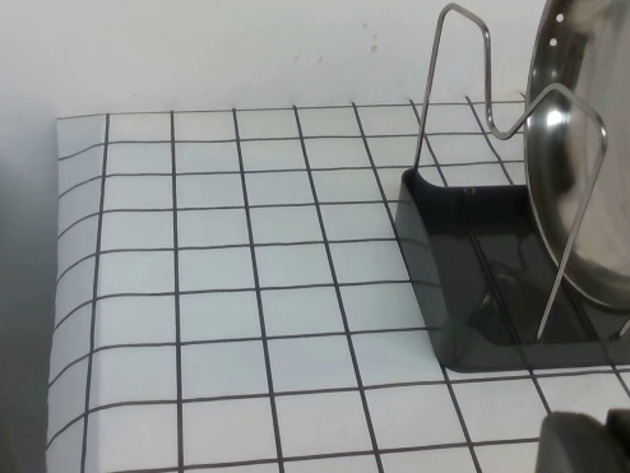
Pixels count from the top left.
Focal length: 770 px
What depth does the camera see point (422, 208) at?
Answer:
512 mm from the camera.
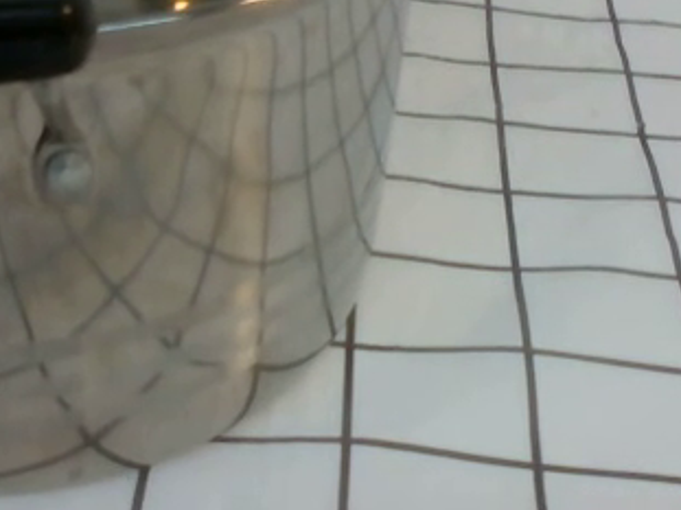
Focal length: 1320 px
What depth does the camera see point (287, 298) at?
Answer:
311 mm from the camera.
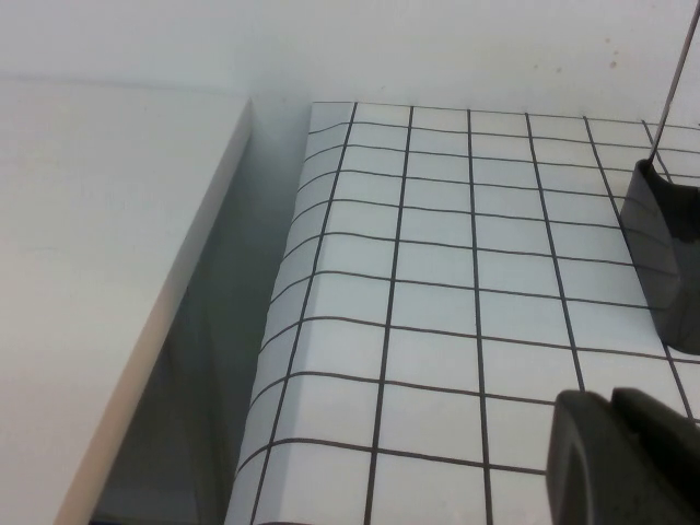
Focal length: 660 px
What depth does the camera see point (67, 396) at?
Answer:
314 mm from the camera.
